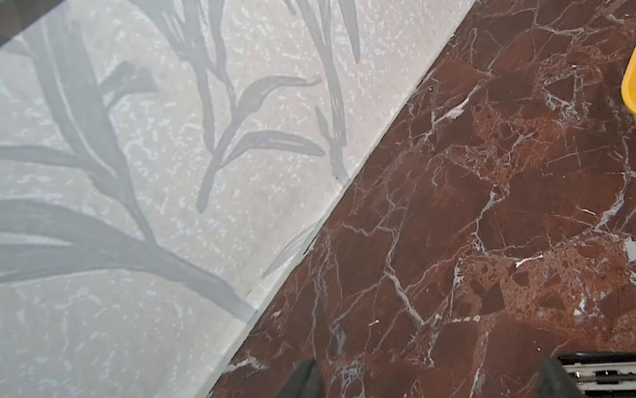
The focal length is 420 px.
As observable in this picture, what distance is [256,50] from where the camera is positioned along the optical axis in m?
0.536

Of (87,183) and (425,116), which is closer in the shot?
(87,183)

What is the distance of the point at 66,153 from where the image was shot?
46.6cm

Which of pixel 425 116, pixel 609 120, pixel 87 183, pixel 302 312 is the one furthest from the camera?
pixel 425 116

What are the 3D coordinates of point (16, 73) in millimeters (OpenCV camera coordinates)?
(-248, -105, 432)

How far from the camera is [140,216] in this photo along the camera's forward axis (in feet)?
1.682

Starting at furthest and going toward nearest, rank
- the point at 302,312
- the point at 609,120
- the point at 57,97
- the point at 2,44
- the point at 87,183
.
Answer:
the point at 302,312, the point at 87,183, the point at 57,97, the point at 2,44, the point at 609,120

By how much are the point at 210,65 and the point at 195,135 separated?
3.01 inches

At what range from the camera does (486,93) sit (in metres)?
0.539

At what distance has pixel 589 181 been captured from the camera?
14.80 inches

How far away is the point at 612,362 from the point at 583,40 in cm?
41.9

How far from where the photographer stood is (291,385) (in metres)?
0.092

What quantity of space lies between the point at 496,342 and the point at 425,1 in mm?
523

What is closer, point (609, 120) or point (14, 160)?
point (609, 120)

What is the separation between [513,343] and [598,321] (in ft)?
0.238

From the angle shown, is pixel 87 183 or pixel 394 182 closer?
pixel 87 183

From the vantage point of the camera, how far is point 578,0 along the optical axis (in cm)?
52.6

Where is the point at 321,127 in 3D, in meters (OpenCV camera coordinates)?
(0.009, -0.095, 0.606)

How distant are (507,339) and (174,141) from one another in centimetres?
39.1

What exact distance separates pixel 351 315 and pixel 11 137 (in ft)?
1.120

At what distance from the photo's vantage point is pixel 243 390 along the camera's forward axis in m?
0.522

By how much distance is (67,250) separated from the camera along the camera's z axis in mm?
485

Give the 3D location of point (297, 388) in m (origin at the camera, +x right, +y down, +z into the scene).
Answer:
(-0.002, 0.034, 0.091)
